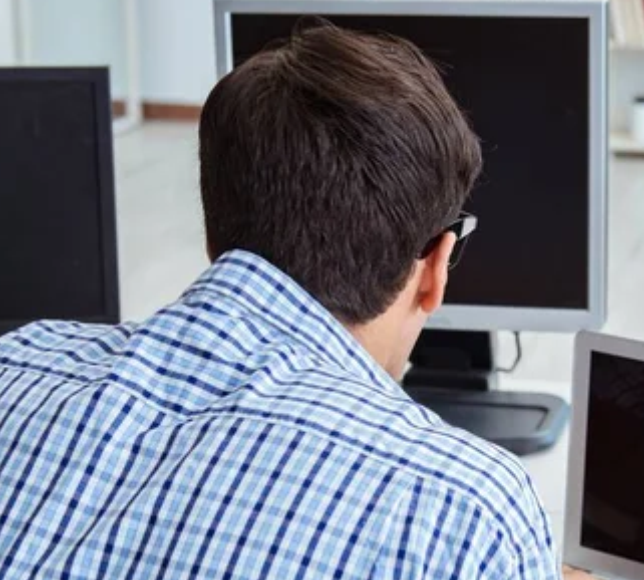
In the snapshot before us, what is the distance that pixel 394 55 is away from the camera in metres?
1.24

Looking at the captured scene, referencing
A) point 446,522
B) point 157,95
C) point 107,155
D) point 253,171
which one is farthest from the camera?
point 157,95

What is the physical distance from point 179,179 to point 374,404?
19.2ft

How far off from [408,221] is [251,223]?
11cm

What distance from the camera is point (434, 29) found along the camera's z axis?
208cm

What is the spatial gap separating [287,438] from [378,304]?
0.19 m

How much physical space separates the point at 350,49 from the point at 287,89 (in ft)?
0.20

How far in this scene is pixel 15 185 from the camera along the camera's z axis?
2105 millimetres

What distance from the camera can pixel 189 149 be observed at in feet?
24.4

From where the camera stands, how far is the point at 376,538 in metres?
0.97

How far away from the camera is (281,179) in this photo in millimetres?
1151

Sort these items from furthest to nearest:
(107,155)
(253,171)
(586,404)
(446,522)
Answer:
(107,155) → (586,404) → (253,171) → (446,522)

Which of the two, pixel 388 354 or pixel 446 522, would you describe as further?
pixel 388 354

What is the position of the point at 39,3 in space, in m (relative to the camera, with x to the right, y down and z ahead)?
(-1.21, -1.22, 7.46)

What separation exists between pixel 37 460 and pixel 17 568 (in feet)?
0.23

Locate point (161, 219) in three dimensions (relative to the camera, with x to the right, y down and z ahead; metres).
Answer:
(-0.57, -0.25, 6.21)

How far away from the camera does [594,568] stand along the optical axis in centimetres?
170

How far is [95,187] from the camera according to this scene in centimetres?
212

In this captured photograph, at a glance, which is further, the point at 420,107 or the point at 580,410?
the point at 580,410

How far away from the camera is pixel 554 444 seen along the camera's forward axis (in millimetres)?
2128

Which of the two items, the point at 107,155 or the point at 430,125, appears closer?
the point at 430,125

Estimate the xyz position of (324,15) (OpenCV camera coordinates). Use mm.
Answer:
(2, -330, 2103)

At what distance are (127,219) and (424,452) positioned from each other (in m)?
5.24
